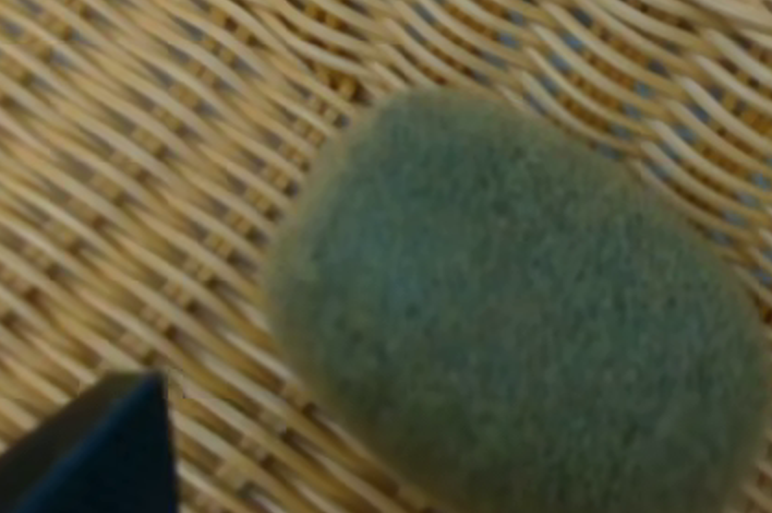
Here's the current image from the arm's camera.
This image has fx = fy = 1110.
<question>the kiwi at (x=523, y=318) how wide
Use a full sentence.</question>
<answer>The kiwi at (x=523, y=318) is roughly 74 millimeters across.</answer>
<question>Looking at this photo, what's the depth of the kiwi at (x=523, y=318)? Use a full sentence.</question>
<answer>The distance between the lens and the kiwi at (x=523, y=318) is 149 millimeters.</answer>
